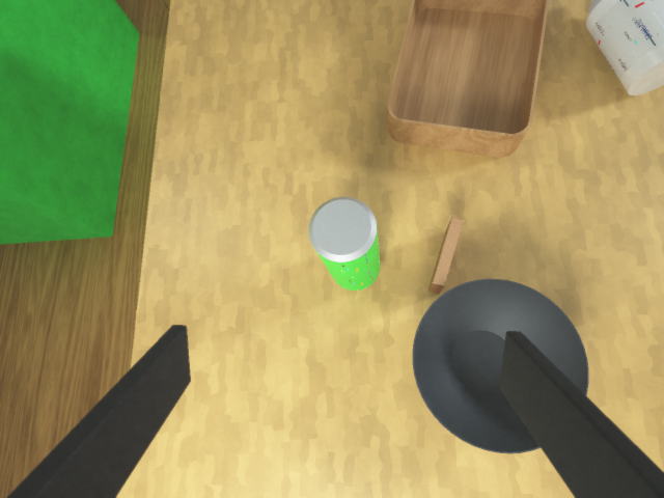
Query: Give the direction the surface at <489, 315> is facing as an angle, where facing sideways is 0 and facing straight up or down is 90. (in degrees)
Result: 50
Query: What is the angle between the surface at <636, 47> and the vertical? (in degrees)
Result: 37
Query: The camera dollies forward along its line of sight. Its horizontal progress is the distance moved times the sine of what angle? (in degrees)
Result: 18
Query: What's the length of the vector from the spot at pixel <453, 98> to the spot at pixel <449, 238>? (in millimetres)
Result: 190
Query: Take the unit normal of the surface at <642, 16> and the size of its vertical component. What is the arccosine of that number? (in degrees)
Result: 23
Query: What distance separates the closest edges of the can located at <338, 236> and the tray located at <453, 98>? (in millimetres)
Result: 129
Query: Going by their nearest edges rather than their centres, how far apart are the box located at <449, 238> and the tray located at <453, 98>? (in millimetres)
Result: 96
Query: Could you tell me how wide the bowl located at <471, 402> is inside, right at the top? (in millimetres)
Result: 138
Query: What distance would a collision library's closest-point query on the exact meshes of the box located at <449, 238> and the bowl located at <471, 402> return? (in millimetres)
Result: 8
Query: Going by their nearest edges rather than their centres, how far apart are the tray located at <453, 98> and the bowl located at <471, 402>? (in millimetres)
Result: 152
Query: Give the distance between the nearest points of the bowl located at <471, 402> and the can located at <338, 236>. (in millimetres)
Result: 60
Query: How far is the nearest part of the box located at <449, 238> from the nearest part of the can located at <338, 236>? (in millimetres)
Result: 53
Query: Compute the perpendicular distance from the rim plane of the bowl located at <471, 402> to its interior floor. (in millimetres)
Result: 55
